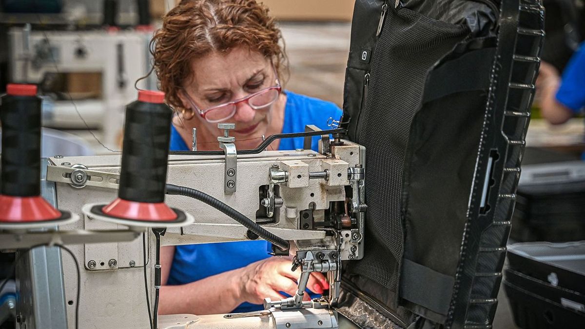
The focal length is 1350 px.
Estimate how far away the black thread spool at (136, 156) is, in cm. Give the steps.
Opposite edges: (158, 91), (138, 221)
Physical size ≈ 15.9 cm
Size in the image = √((158 − 138)² + (221 − 91)²) = 132 px
Distance = focal length × physical size ÷ size in the image = 1350 × 15.9 ÷ 132 = 162.6 cm
